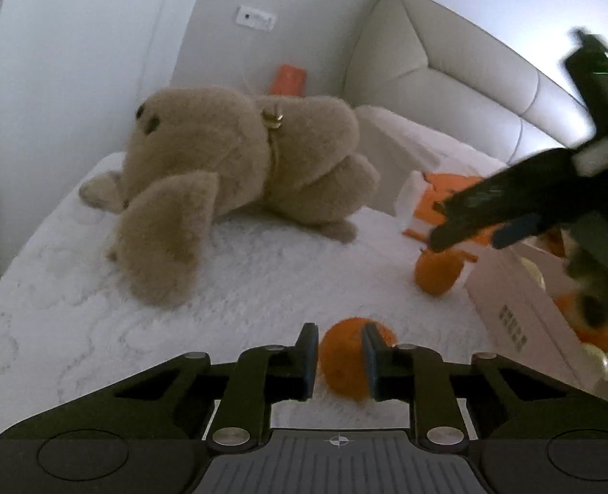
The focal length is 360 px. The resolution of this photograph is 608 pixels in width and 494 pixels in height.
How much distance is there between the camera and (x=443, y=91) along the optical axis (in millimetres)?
1398

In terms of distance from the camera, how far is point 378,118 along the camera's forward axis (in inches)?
46.94

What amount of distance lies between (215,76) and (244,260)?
1467 mm

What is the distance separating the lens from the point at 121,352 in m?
0.162

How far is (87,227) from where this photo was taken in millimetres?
228

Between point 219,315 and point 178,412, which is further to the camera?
point 219,315

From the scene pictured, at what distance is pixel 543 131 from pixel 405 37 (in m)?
0.971

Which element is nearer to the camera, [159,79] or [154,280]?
[154,280]

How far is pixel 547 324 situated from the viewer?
22.1 centimetres

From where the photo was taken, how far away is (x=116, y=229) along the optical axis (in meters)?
0.193

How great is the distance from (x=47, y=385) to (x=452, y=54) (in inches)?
66.05

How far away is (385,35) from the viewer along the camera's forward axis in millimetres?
1266

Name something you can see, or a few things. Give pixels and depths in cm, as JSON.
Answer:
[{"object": "pale open cardboard box", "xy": [521, 311], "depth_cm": 25.2}, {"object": "large beige plush rabbit", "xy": [235, 176], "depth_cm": 24.2}, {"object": "white quilted bed cover", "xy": [249, 282], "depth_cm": 24.6}]

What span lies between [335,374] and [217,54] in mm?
1581

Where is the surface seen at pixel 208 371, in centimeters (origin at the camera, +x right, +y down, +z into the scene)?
(-2.5, 3.2, 8.9)

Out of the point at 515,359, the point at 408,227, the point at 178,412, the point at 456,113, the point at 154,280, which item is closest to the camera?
the point at 178,412

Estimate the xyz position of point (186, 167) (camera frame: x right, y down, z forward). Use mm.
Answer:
(-76, -51, 221)

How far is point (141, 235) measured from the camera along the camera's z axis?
0.191m
